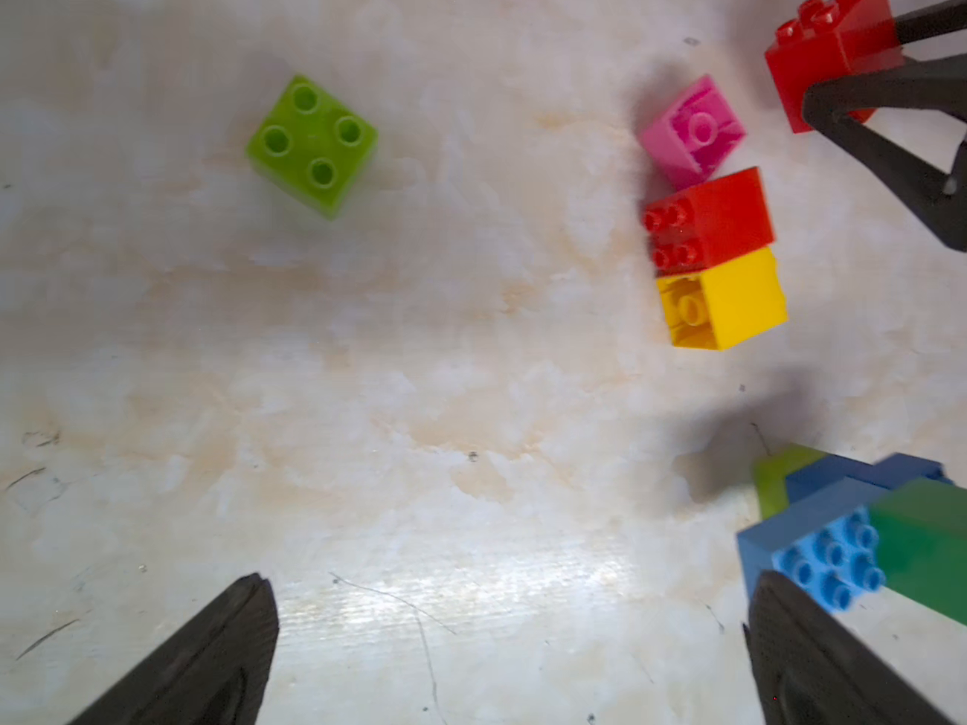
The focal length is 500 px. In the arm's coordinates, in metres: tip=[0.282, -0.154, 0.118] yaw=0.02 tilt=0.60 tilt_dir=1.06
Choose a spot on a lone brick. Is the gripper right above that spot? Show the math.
Lone brick: at (314, 145)
Spot straight below the gripper: (416, 473)
Error right in the image ≈ -0.038 m
Error up in the image ≈ 0.109 m
Image right, in the arm's axes = (cos(yaw), sin(yaw)) = (cos(0.02), sin(0.02)) = (1.000, 0.020)
Image up, in the arm's axes = (-sin(yaw), cos(yaw)) = (-0.020, 1.000)
Move = error right * image right + error up * image up = -0.038 * (1.000, 0.020) + 0.109 * (-0.020, 1.000) = (-0.040, 0.108) m
Goal = tip + move = (0.282, -0.154) + (-0.040, 0.108) = (0.242, -0.046) m
Length of the move = sqrt((-0.040)^2 + 0.108^2) = 0.115 m
Lined up (within 0.02 m)? 0.115 >= 0.02, so no
